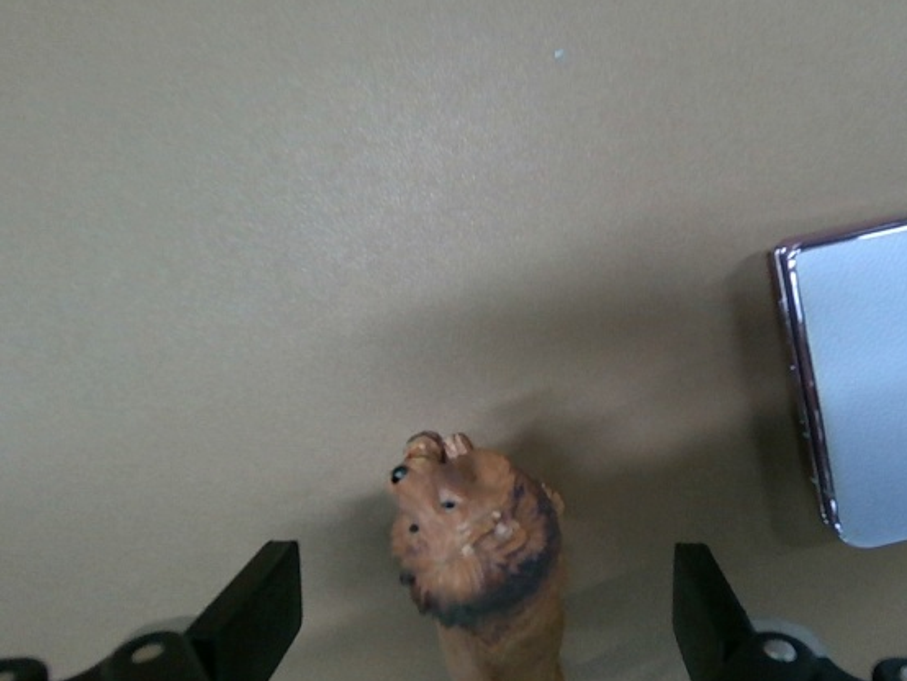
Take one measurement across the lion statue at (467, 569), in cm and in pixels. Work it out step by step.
Real size ≈ 3.4 cm
Opposite edges: (400, 573), (564, 564)
Size in the image = √((564 − 400)² + (573 − 564)²) = 164 px
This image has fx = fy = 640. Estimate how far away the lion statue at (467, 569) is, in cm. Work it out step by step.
Depth = focal length × real size ÷ size in the image = 640 × 3.4 ÷ 164 = 13.3 cm
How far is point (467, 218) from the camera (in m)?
0.182
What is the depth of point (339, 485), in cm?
19.2
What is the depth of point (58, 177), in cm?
18.2
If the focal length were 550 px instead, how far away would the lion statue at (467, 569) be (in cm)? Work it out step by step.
Depth = focal length × real size ÷ size in the image = 550 × 3.4 ÷ 164 = 11.4 cm
